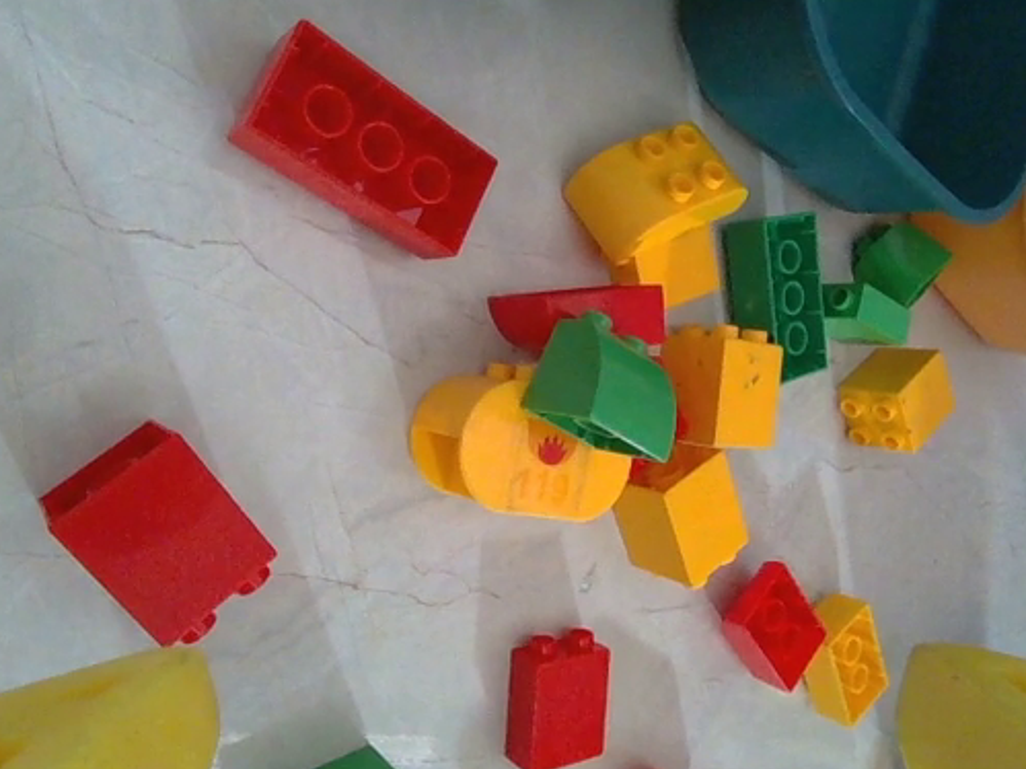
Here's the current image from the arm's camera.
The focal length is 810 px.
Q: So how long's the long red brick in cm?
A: 6.5 centimeters
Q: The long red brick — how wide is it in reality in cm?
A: 3.5 centimeters
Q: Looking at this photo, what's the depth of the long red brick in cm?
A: 20.8 centimeters
